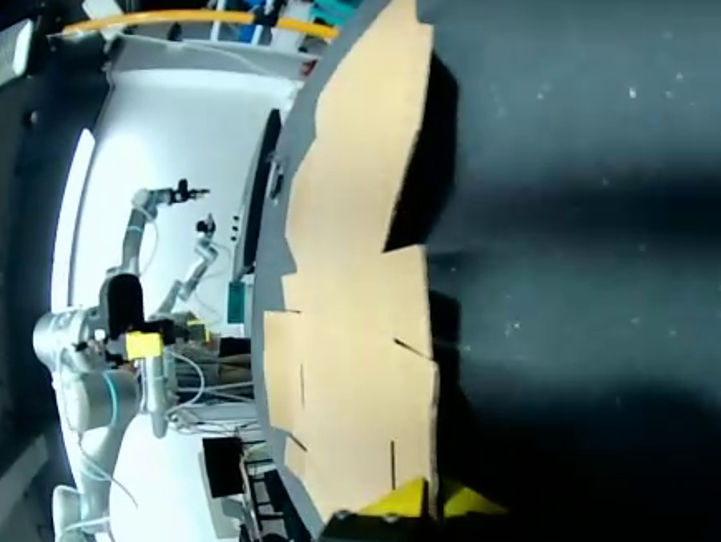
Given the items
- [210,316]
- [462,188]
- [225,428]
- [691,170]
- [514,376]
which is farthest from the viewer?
[210,316]

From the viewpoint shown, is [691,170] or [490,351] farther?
[490,351]

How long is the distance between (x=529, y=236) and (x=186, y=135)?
365.5 centimetres

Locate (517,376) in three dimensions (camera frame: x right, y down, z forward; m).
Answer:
(0.050, 0.033, 0.099)

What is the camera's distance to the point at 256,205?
136.7 centimetres

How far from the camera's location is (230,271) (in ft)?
9.606

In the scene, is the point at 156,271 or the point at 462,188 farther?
the point at 156,271

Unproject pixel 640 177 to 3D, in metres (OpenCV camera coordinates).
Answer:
(0.071, -0.030, 0.068)

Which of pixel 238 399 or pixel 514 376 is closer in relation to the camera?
pixel 514 376

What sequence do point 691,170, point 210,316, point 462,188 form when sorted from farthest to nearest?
point 210,316 > point 462,188 > point 691,170

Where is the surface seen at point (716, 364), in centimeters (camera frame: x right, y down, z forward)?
(7.6, 1.5, 4.3)

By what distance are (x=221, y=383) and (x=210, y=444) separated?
39.0 cm

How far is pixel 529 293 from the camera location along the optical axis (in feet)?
0.330

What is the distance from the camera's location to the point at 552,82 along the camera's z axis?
0.325ft

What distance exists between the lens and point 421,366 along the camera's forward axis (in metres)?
0.126

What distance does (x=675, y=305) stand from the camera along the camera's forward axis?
5.6cm

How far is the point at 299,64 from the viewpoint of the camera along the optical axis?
3196 mm

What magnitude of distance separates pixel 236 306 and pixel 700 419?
2983 millimetres

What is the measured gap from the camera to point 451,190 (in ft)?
0.482

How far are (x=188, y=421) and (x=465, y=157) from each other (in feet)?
6.323

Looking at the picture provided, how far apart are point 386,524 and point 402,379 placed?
7.3cm

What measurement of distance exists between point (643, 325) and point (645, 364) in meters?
0.010

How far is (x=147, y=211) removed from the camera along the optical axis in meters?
1.370
